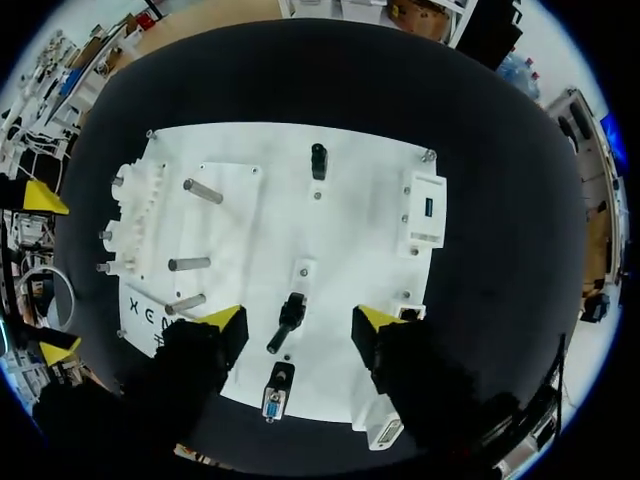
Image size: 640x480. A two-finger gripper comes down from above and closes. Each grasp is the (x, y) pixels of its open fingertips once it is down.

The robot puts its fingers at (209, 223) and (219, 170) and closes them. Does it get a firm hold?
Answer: Yes

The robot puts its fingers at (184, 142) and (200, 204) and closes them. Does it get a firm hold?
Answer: No

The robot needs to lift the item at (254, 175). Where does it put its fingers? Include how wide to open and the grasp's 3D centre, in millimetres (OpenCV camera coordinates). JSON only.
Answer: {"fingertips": [[184, 195], [243, 203]], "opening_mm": 55, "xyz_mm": [-71, -26, 141]}

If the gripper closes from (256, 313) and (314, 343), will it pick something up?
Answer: Yes

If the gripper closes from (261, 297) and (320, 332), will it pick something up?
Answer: Yes

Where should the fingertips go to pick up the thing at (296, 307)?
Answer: [[266, 304], [313, 330]]

